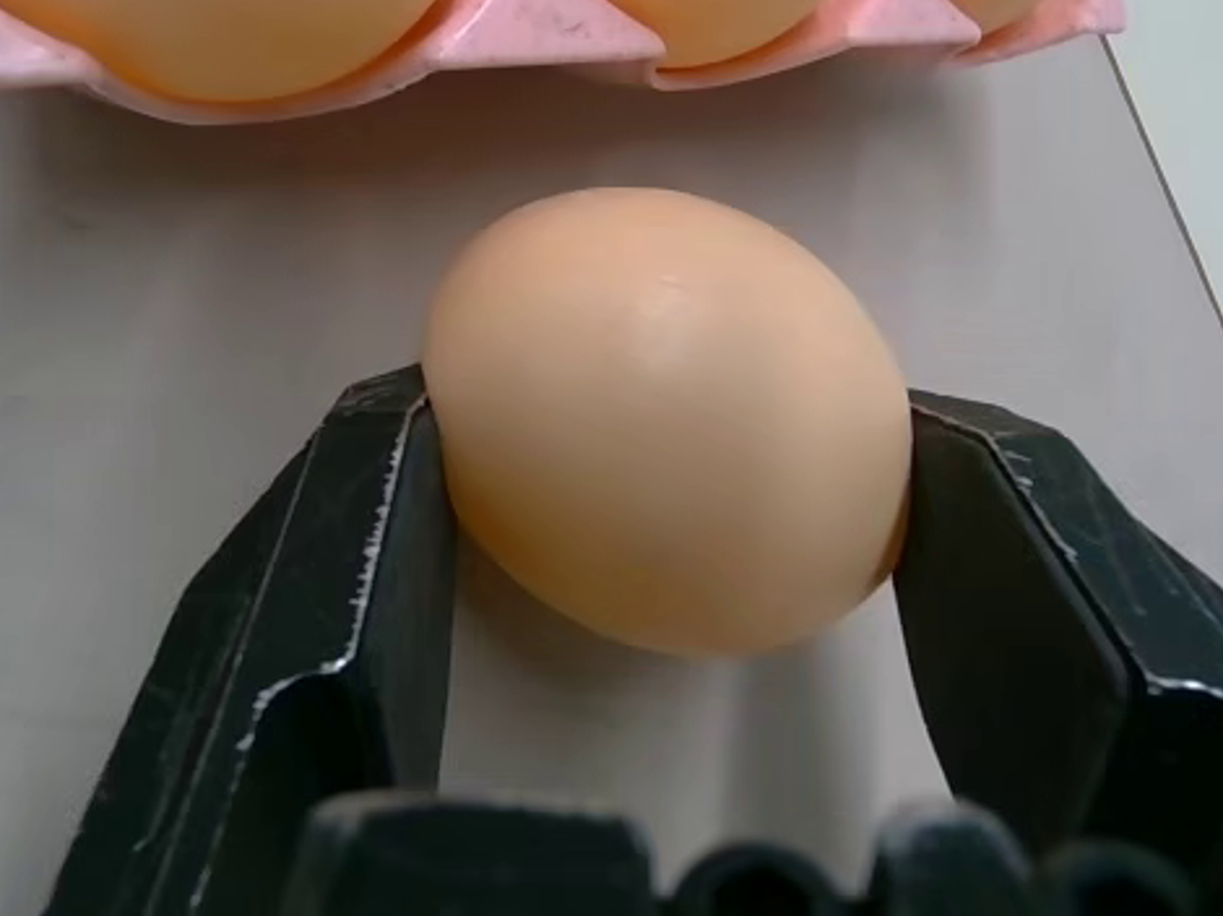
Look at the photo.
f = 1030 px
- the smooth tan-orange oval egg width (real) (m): 0.039
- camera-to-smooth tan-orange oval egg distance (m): 0.076
